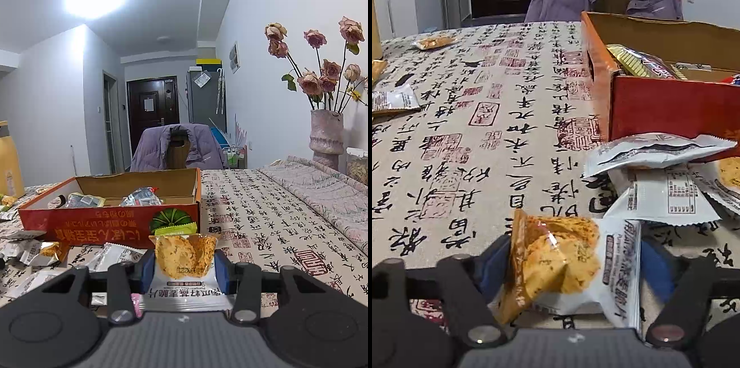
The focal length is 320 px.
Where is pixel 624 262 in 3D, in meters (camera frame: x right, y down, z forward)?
(0.029, 0.034, 0.131)

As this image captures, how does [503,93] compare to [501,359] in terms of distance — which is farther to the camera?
[503,93]

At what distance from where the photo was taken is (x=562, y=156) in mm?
240

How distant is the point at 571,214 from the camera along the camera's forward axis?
195 millimetres

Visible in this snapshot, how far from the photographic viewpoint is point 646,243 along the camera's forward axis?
130mm

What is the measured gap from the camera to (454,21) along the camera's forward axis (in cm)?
343.6

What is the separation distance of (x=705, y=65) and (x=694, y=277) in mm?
410

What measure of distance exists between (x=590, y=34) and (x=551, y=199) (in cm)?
15.7

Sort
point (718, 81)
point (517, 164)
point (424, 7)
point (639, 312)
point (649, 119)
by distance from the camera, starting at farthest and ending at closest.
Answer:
1. point (424, 7)
2. point (718, 81)
3. point (517, 164)
4. point (649, 119)
5. point (639, 312)

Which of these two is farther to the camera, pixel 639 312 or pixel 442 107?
pixel 442 107

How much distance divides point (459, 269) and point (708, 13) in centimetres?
192.4

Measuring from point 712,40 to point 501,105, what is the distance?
0.307m

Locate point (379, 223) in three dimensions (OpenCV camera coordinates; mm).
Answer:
(-117, 27, 184)

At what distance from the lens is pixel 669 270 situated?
0.104m

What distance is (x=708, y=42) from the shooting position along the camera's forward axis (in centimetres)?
37.4

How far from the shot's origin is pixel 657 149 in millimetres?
171

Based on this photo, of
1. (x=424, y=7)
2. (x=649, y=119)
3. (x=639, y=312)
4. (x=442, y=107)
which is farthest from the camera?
(x=424, y=7)

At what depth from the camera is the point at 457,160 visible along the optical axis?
0.781 ft

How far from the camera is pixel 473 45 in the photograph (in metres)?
0.490

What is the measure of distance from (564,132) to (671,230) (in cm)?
12.8

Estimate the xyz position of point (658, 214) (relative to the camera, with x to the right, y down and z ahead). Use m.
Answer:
(0.055, 0.017, 0.163)

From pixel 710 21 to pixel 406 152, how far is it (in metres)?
1.811

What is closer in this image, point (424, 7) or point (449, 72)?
point (449, 72)
